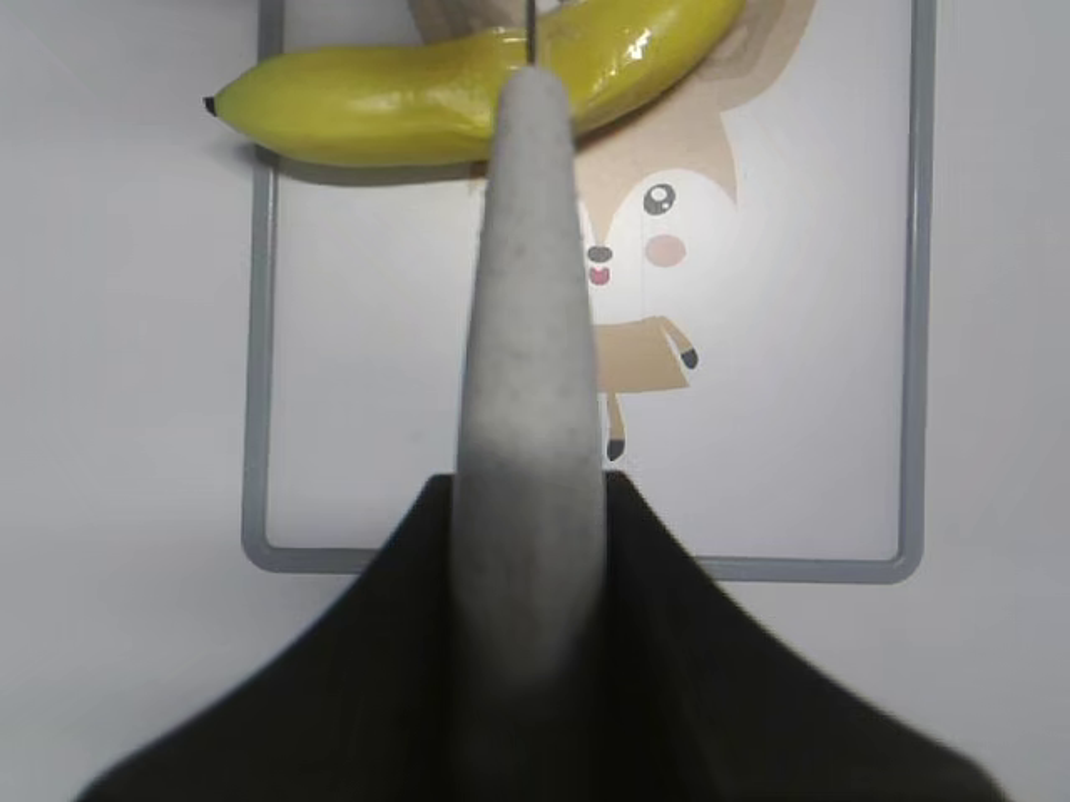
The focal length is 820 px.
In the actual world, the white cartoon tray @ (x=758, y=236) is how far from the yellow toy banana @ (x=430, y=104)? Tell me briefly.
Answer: Best guess: 11.2cm.
